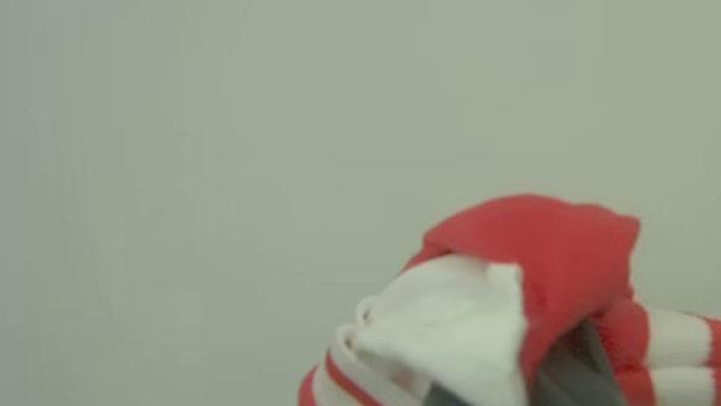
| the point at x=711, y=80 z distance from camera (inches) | 18.7 |
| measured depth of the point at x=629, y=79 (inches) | 19.4 |
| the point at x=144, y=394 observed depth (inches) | 28.7 |
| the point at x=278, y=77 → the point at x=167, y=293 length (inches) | 10.3 |
